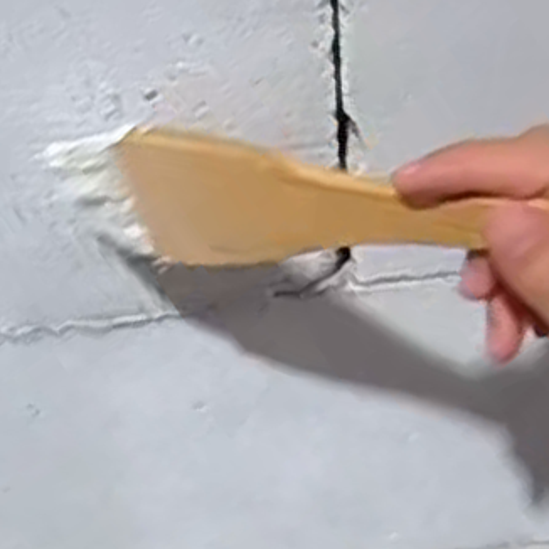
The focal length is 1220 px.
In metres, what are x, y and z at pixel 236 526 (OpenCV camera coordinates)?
(-0.019, 0.124, 0.595)

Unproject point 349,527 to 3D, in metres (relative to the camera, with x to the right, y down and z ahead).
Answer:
(0.038, 0.128, 0.607)

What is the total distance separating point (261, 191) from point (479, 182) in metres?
0.070

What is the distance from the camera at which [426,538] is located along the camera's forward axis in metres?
0.623

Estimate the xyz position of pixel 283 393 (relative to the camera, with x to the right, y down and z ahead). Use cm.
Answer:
(0.4, 5.3, 53.7)

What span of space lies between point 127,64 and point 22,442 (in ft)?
0.640

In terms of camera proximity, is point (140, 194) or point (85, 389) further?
point (85, 389)

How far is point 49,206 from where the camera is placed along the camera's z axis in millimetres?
455

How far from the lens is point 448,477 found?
0.587m

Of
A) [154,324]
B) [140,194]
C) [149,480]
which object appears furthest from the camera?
[149,480]

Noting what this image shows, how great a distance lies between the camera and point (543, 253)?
1.076 ft

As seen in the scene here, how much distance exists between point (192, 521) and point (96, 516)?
0.152 feet

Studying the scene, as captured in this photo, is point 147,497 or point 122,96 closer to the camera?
point 122,96

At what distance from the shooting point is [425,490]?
0.593m

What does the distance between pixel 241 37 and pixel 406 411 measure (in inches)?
8.09

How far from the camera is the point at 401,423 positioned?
0.556 meters

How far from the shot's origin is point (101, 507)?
573 millimetres

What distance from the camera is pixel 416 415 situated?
54.9 centimetres

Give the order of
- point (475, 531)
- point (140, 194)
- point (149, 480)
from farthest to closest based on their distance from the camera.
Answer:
1. point (475, 531)
2. point (149, 480)
3. point (140, 194)

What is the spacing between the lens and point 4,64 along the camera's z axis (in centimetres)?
41.7

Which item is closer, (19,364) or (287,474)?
(19,364)

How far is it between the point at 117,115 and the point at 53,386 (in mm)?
140

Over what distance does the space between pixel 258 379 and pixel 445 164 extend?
21.4 cm
